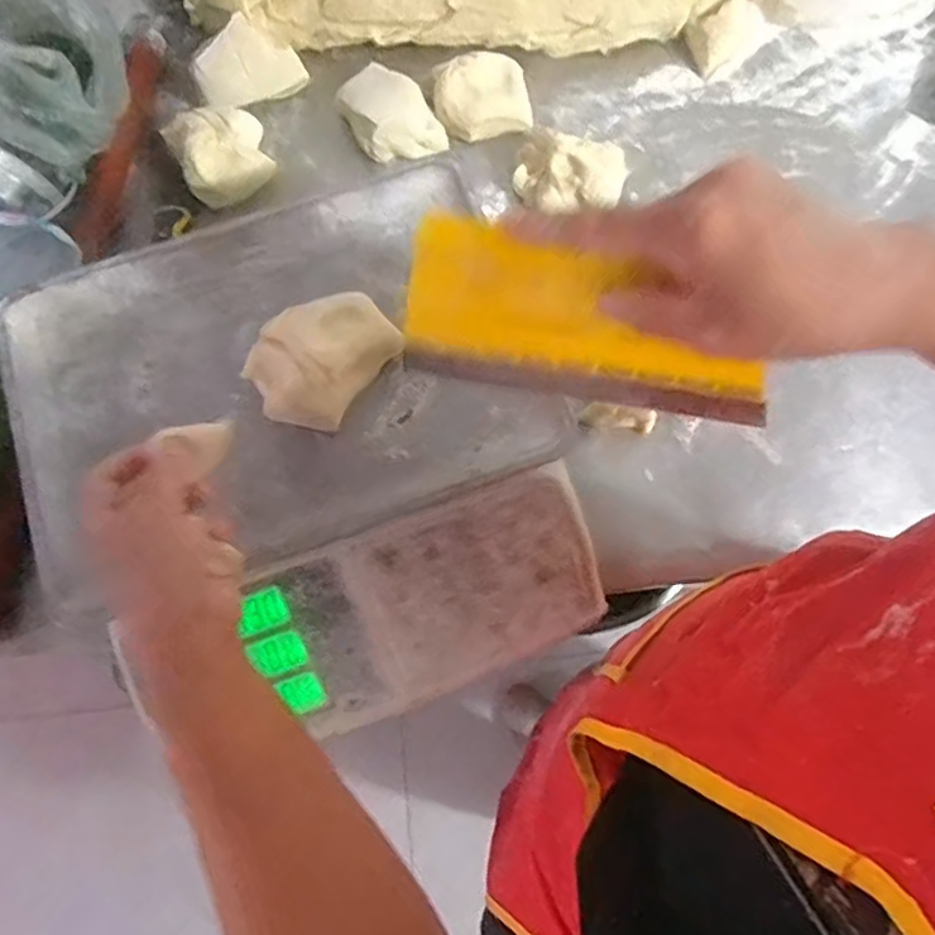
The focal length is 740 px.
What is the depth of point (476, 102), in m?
0.62
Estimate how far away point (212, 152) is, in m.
0.62
